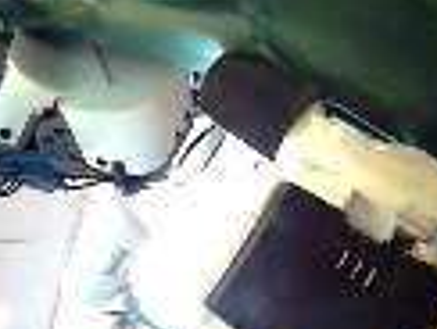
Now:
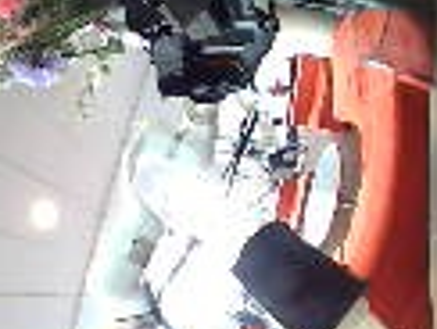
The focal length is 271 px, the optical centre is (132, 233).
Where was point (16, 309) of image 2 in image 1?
[7, 259]
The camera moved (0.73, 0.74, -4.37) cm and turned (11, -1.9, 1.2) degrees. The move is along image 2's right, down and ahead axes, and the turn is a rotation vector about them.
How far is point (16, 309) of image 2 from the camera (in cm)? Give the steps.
In image 1: (7, 259)
Lens distortion: too large to triangulate
Estimated depth ≈ 254.6 cm
